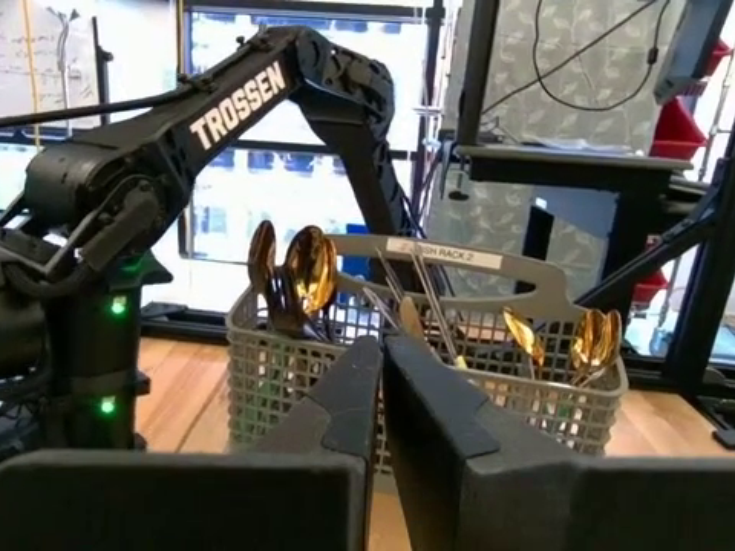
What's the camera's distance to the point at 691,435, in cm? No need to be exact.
57 cm
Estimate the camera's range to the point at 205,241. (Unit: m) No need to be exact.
3.24 m
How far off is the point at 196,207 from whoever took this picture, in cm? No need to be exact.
318 cm
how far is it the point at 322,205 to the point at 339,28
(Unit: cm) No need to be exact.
101 cm
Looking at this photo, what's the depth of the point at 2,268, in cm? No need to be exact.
23 cm
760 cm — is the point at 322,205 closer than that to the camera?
Yes
